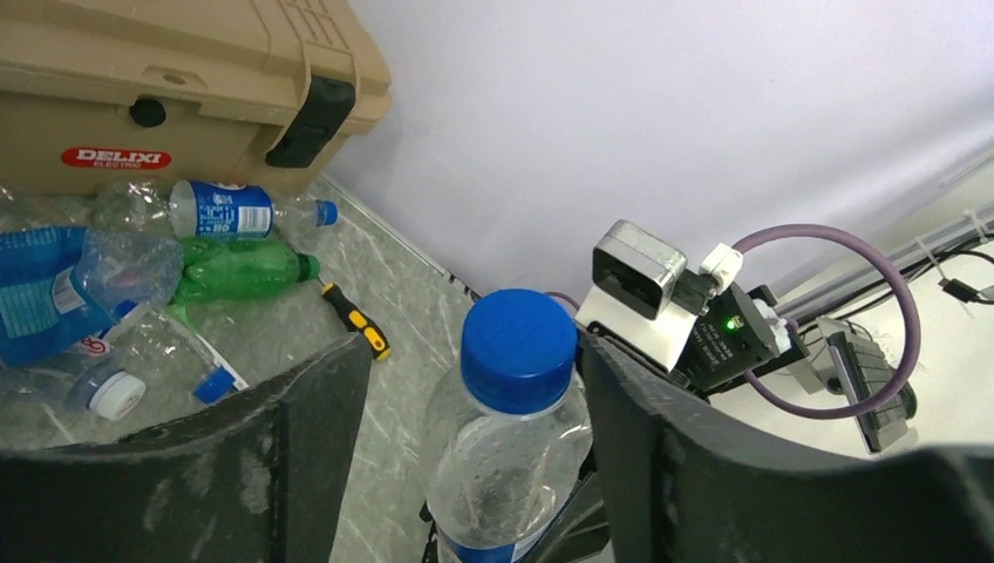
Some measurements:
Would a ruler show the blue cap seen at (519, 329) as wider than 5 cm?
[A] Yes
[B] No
[B]
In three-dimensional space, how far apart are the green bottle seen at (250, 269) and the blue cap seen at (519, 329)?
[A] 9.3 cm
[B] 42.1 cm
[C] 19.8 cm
[B]
